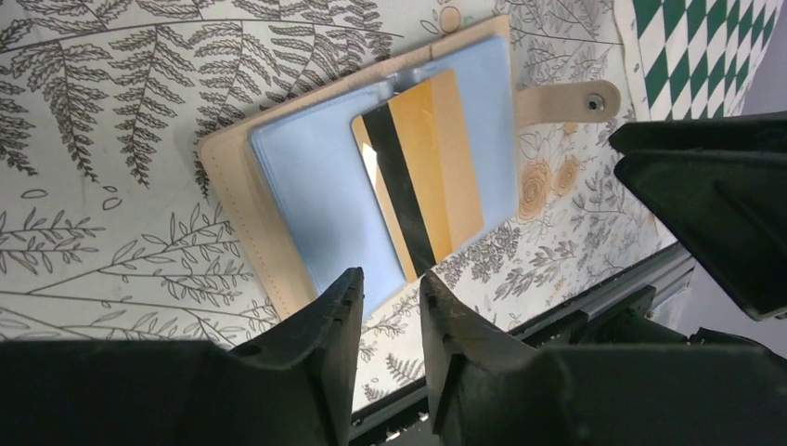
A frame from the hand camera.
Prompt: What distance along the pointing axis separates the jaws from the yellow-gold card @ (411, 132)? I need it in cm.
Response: 5.5

